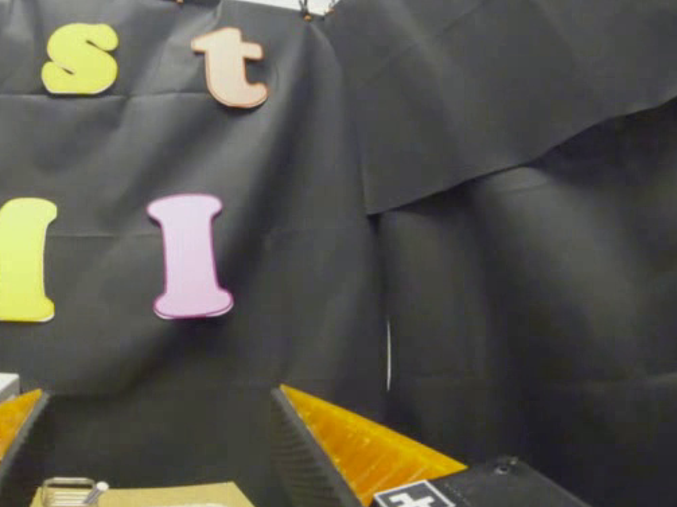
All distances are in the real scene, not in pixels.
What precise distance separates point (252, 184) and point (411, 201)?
0.381 meters

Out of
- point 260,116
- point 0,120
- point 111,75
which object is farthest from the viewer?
point 260,116

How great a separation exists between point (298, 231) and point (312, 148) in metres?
0.262

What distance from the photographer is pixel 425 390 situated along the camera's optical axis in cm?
94.6

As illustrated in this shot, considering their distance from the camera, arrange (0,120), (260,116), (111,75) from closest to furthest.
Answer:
(0,120)
(111,75)
(260,116)

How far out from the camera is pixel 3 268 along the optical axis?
0.696m

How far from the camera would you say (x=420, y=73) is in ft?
3.135

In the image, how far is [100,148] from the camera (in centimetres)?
86.4

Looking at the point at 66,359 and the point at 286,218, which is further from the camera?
the point at 286,218

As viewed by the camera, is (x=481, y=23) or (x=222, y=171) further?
(x=222, y=171)

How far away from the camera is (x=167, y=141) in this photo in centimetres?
93.6

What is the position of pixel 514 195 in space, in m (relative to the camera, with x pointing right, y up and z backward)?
(0.352, 0.111, -0.790)

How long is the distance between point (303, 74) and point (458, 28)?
0.509 m

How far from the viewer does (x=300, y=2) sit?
4.227 ft

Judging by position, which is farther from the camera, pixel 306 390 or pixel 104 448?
pixel 306 390

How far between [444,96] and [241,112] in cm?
52.5

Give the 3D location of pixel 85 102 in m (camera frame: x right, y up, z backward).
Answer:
(-0.577, 0.420, -0.854)

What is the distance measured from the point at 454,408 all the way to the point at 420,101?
2.467ft

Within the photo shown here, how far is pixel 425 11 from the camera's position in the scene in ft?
2.952

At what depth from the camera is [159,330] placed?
0.844 m

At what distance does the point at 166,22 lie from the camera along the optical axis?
1.002 m

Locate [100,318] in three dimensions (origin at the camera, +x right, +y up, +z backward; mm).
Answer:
(-478, -160, -791)

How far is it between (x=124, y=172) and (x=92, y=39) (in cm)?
45.3
